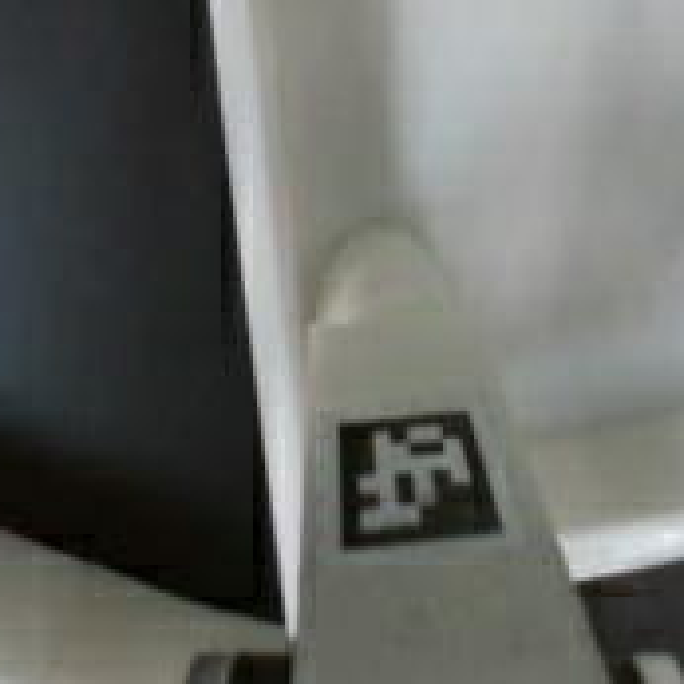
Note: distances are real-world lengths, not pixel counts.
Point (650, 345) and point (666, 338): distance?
0.5 centimeters
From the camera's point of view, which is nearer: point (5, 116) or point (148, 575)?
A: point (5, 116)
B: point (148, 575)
A
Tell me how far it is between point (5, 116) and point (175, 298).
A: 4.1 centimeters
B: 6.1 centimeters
A
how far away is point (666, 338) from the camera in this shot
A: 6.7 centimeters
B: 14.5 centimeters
B
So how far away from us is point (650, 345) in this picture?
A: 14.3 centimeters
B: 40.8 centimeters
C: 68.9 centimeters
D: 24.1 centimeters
A
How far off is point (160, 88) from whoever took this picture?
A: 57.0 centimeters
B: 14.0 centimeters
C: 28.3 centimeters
B
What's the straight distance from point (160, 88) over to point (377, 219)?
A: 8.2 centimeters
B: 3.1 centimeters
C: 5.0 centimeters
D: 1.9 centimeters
C
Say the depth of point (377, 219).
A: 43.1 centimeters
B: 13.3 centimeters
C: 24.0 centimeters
B
